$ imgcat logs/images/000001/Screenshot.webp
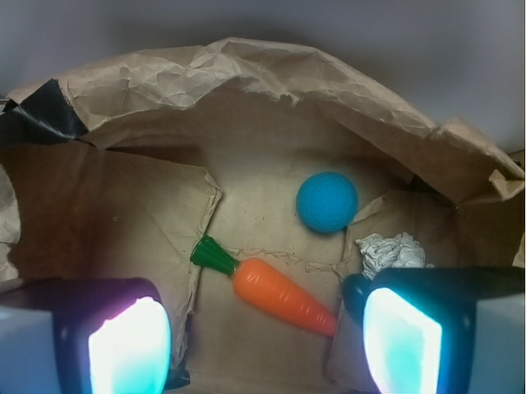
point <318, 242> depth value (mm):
196
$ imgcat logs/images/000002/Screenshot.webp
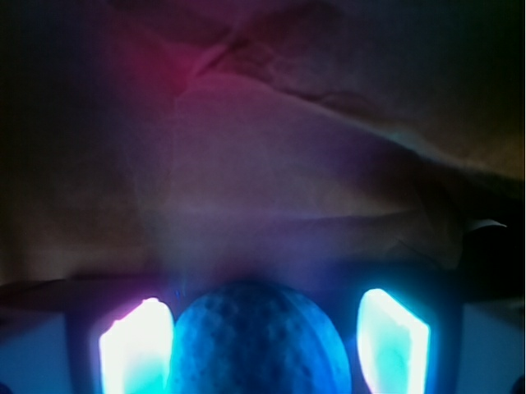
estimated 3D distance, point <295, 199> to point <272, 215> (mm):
10
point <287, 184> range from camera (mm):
93
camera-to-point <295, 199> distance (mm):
94
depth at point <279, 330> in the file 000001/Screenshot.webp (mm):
191
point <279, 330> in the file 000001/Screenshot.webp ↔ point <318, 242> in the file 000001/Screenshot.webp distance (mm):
69
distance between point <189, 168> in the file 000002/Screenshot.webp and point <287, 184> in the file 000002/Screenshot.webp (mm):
33
